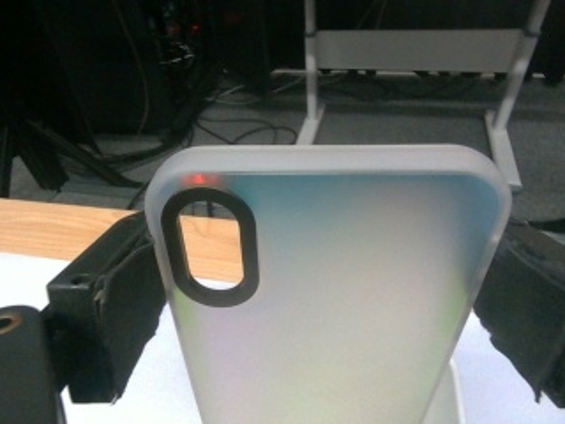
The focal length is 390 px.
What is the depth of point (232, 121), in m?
1.787
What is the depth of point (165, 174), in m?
0.069
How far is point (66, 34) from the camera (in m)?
1.258
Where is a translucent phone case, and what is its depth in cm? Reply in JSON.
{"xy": [336, 292], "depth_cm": 8.2}
